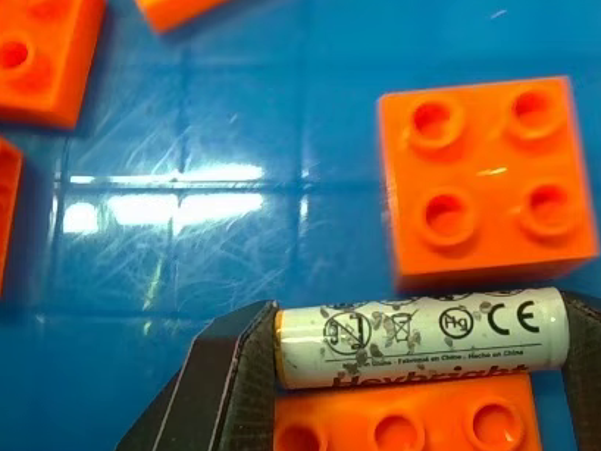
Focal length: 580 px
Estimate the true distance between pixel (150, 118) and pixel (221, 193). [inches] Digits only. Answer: 0.9
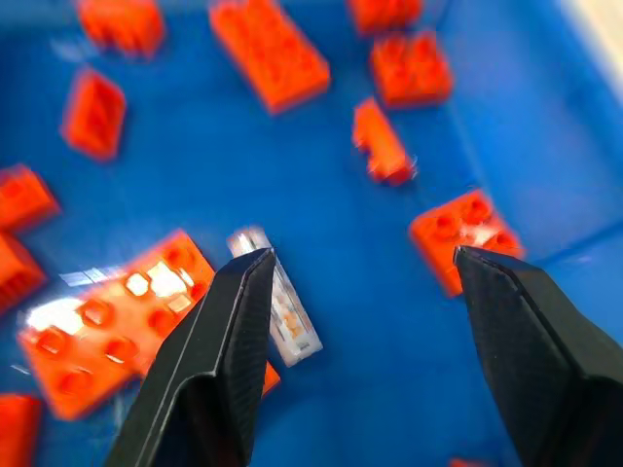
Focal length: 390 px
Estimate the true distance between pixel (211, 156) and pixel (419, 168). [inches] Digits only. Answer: 3.5
